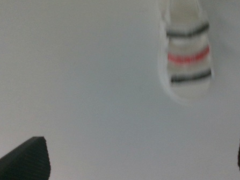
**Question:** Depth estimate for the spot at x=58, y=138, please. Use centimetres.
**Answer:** Approximately 28.6 cm.

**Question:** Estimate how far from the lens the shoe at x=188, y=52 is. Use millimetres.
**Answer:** I'd say 251 mm.

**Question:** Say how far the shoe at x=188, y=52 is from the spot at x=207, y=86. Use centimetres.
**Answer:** Approximately 4.4 cm.

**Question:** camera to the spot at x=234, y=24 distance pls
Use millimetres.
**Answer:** 258 mm.

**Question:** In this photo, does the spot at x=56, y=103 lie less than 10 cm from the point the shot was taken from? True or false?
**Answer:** false

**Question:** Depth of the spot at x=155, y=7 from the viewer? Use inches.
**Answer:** I'd say 10.1 in.

